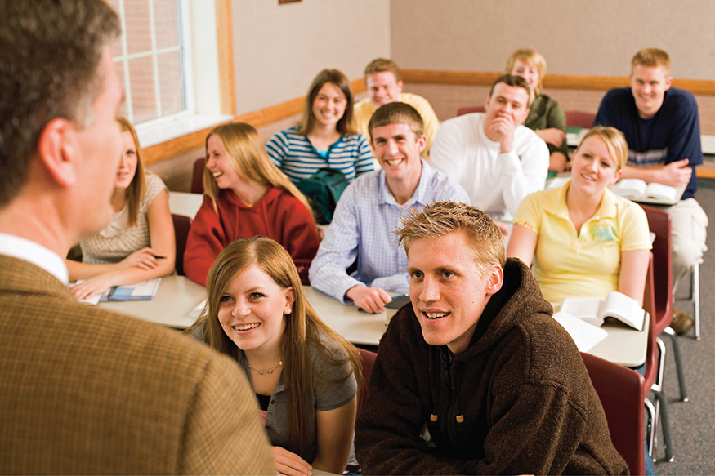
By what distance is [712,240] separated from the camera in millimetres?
5340

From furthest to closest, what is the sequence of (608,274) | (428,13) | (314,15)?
(428,13) → (314,15) → (608,274)

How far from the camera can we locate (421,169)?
3.02 metres

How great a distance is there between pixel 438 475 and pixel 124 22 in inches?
141

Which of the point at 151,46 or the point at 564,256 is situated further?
the point at 151,46

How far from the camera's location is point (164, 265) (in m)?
2.97

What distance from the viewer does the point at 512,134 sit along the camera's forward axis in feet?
12.1

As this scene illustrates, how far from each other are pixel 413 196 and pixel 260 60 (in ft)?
9.03

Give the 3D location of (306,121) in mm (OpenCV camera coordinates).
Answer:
(-311, -705, 4230)

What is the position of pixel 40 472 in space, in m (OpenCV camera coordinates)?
(-0.26, 0.20, 0.58)

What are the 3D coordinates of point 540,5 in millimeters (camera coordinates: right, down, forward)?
(1803, -2294, 6906)

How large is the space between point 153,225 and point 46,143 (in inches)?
101

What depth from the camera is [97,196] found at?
0.64 m

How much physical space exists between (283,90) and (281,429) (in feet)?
13.5

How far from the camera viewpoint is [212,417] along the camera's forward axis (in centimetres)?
60

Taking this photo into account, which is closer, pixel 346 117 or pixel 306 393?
pixel 306 393

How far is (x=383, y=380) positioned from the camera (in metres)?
1.78

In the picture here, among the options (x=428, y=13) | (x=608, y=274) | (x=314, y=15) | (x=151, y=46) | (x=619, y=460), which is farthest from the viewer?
(x=428, y=13)

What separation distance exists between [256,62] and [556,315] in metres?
3.53

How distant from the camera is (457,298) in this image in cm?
162

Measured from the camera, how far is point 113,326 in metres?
0.61

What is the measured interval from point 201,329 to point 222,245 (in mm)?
1064

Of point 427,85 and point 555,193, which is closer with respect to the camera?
point 555,193
